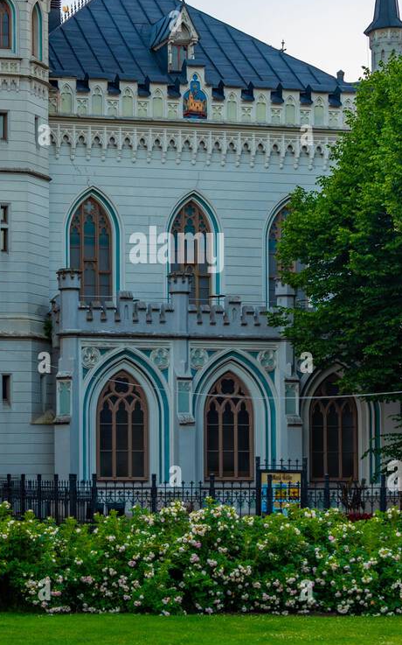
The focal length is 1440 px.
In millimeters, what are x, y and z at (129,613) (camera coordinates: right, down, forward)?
(-942, 3845, 19077)

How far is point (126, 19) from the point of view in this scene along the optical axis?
56.1 m

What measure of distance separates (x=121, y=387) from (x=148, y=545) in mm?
27177

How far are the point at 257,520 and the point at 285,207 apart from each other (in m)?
33.1

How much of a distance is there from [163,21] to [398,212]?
20791 millimetres

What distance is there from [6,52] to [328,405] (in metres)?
16.4

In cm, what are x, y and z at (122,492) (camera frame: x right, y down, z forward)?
(-209, 452, 3845)

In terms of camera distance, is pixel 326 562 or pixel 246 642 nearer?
pixel 246 642

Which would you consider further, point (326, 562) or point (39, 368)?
point (39, 368)

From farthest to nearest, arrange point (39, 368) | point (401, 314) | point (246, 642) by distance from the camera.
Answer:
point (39, 368)
point (401, 314)
point (246, 642)

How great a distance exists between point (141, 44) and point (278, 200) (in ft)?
26.9

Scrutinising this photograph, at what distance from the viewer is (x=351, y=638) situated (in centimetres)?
1655

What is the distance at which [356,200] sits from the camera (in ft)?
137

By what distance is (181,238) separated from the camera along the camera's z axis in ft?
171

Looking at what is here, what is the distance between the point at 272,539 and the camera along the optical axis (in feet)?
65.6

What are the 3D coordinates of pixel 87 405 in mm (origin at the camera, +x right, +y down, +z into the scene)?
(-3617, 2652, 45952)

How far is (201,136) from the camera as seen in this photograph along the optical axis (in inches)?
2057

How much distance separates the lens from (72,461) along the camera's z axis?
45389 mm

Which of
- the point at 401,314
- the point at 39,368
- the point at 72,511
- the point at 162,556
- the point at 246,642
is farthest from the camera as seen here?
the point at 39,368

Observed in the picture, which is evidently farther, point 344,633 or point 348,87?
point 348,87

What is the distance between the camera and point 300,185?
51.8 m

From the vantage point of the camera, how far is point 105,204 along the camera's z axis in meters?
51.1

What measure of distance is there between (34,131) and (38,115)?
24.9 inches
